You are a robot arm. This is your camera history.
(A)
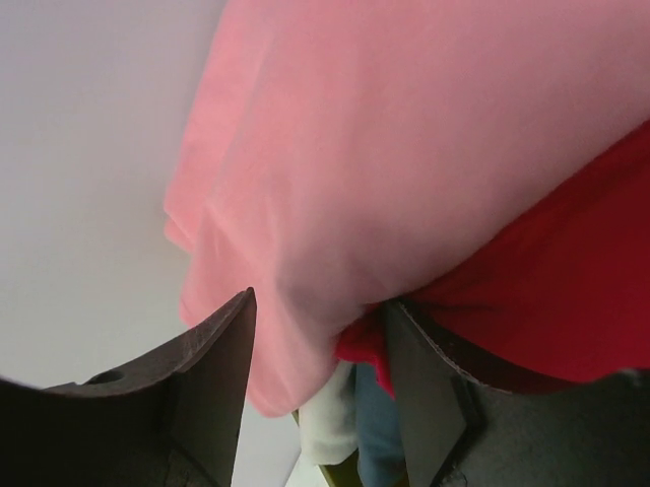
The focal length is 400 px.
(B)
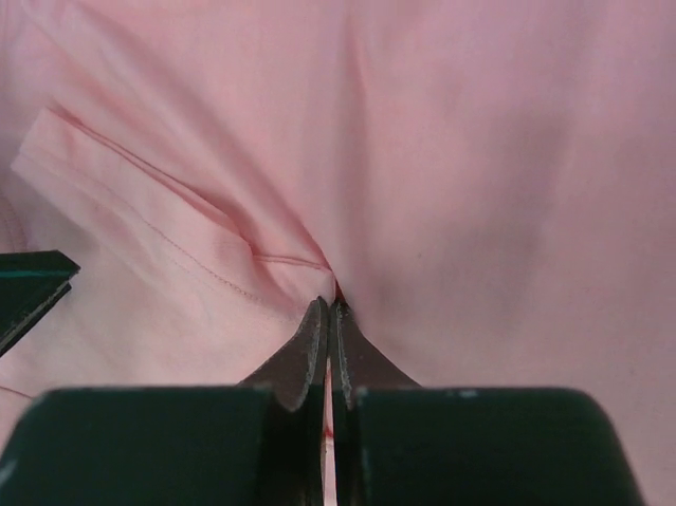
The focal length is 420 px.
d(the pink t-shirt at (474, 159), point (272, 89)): 0.074 m.
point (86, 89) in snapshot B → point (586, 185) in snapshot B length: 0.199 m.
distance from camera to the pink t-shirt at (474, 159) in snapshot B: 0.124 m.
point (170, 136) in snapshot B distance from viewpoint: 0.166 m.
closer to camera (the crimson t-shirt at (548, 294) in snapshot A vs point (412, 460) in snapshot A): Point (412, 460) in snapshot A.
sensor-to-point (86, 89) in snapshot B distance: 0.180 m.
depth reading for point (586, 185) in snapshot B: 0.114 m.
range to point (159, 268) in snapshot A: 0.286 m.
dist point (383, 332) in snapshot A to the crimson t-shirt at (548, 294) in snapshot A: 0.056 m.
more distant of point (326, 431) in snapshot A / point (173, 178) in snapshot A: Point (173, 178) in snapshot A.
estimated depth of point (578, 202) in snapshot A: 0.120 m.
